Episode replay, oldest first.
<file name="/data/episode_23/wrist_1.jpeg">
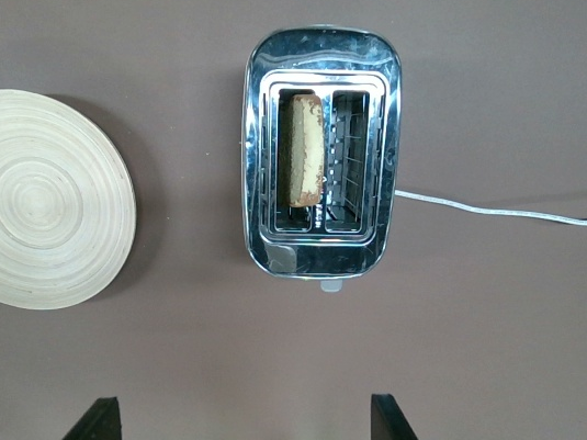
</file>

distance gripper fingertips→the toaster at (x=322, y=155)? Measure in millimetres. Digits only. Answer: 260
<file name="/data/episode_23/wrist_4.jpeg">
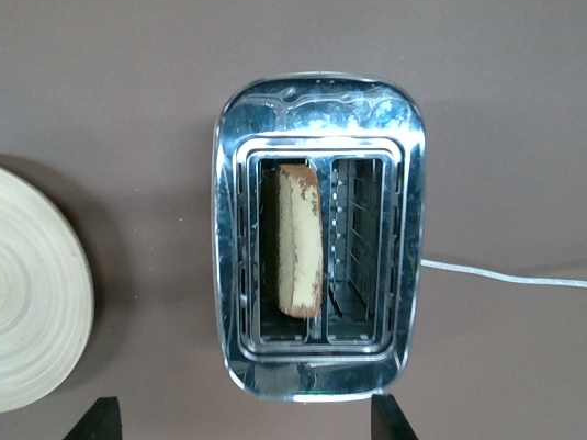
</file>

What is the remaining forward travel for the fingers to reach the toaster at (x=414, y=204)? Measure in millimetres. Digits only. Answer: 150
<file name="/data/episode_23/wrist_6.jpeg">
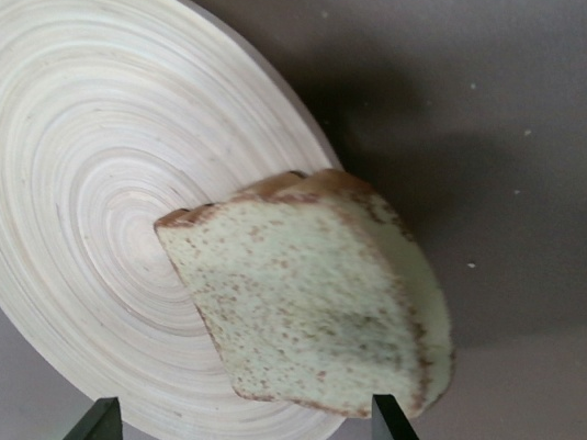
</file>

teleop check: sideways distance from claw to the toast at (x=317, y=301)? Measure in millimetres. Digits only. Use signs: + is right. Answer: 28
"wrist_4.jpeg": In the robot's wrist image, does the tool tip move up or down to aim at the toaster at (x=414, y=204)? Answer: up
